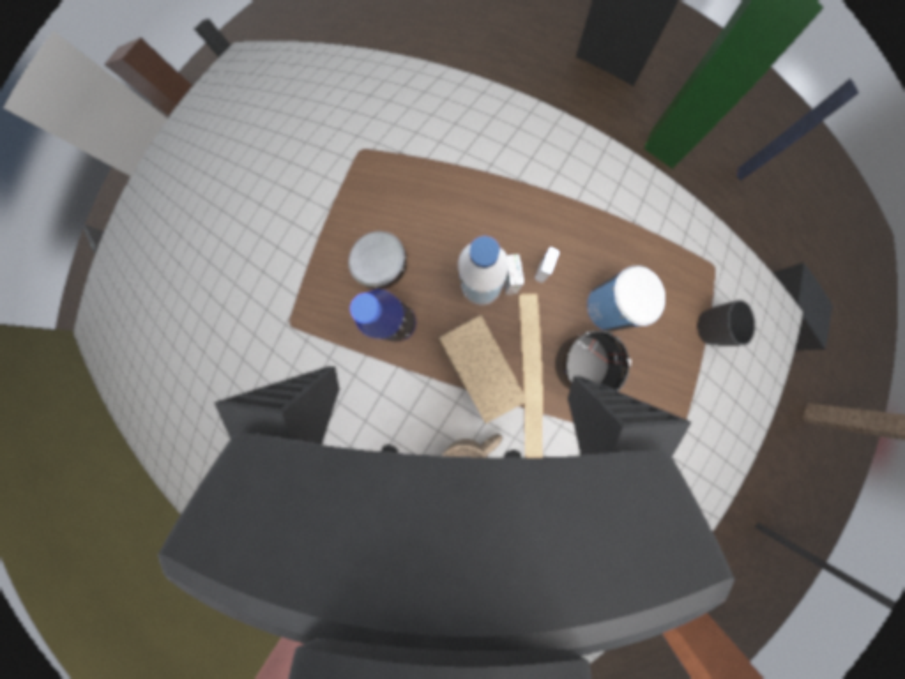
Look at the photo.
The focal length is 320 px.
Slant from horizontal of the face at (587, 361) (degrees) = 0
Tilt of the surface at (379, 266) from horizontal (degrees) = 0
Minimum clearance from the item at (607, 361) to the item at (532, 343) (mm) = 22
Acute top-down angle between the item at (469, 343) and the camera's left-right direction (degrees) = 62
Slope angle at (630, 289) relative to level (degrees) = 1
